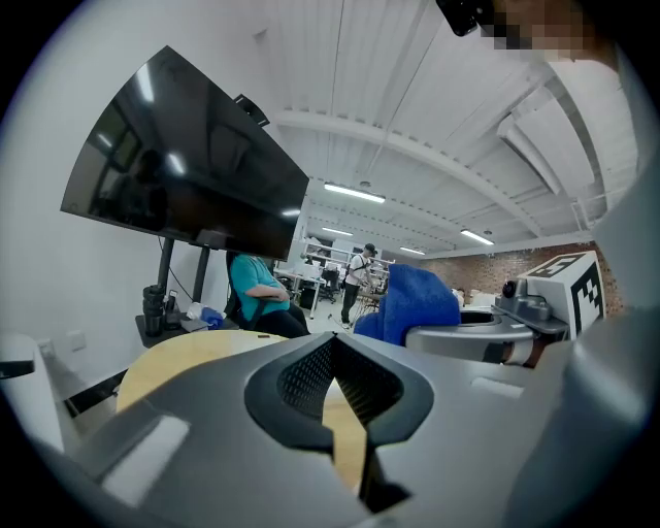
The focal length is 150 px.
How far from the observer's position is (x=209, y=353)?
1.141ft

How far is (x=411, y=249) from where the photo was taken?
15.329 ft

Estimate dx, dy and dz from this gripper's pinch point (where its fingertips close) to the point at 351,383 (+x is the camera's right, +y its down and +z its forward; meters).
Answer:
(0.004, 0.026, -0.026)

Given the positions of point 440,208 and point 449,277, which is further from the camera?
point 449,277

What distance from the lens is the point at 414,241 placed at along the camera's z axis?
4730 millimetres

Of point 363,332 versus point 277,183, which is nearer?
point 363,332

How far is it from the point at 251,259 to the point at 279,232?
1.364 feet

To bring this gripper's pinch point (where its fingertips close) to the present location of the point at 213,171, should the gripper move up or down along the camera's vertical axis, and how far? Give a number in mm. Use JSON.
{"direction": "up", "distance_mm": 442}

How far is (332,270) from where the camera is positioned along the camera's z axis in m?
4.404

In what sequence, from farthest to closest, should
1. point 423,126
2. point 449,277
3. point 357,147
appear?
point 449,277, point 357,147, point 423,126

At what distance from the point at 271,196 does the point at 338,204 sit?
3.696 meters

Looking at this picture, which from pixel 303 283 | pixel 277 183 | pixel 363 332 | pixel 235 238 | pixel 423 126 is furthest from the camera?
pixel 303 283

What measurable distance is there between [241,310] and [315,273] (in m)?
1.863

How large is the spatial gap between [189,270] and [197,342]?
40.24 inches

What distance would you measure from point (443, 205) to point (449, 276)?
2.528 metres

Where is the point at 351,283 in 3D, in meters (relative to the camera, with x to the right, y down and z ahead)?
(0.365, 0.458, 2.907)

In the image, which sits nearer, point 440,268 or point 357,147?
point 357,147

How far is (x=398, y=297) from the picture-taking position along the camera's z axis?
0.416ft

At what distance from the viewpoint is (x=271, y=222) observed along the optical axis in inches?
37.20

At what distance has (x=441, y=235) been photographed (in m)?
4.171

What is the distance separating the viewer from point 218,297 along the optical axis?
56.31 inches

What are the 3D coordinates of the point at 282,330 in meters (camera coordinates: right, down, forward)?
(-0.402, 0.579, 1.159)

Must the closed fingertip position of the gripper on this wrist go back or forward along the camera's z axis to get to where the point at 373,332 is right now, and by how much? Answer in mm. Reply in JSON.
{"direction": "forward", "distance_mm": 29}

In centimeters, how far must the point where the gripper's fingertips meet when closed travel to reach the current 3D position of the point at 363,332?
4.6

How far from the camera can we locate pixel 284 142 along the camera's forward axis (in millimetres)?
2084

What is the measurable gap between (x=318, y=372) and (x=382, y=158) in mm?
2847

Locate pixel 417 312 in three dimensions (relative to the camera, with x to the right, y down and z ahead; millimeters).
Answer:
(68, 44, 112)
